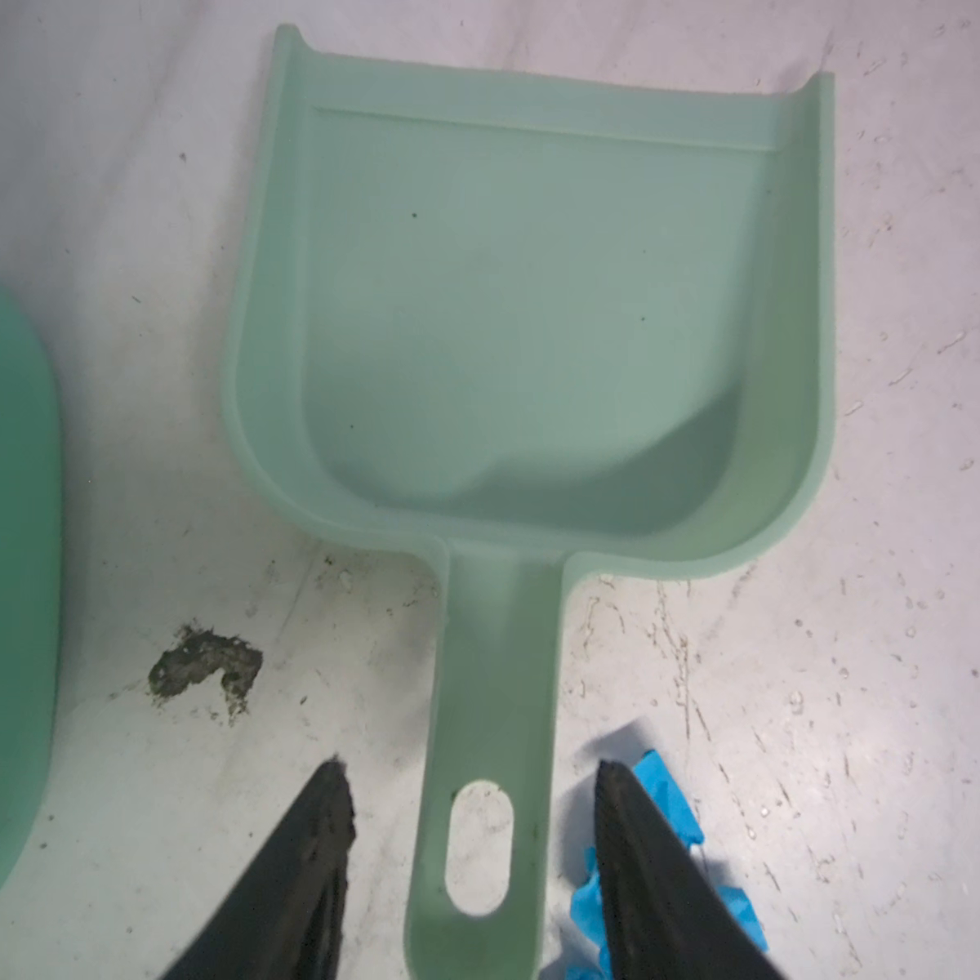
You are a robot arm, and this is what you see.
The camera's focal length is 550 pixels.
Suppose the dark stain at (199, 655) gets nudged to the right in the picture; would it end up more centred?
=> Yes.
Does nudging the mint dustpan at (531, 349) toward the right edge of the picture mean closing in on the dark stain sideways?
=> No.
